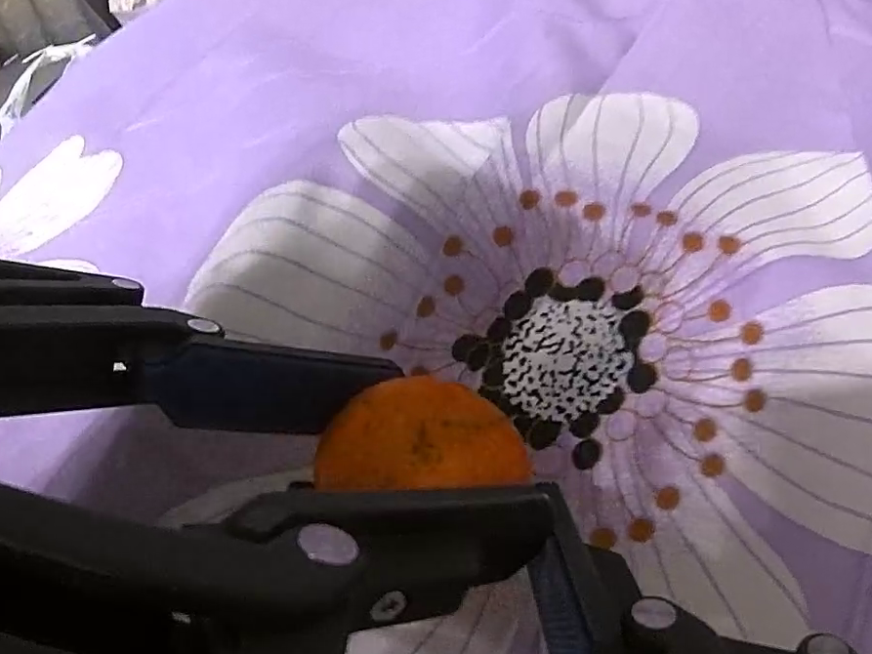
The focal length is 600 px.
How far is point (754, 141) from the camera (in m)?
0.179
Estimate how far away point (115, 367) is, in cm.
10.5
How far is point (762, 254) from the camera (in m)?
0.137
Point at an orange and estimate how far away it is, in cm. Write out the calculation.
Position in the image: (418, 430)
Endpoints: (322, 436), (515, 428)
Size in the image = sqrt((515 - 322)^2 + (436 - 428)^2) = 193 px
Real size ≈ 3.5 cm
Distance from the camera = focal length * real size / size in the image = 600 * 3.5 / 193 = 10.9 cm
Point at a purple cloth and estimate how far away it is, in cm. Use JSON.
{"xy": [836, 303], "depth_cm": 12.6}
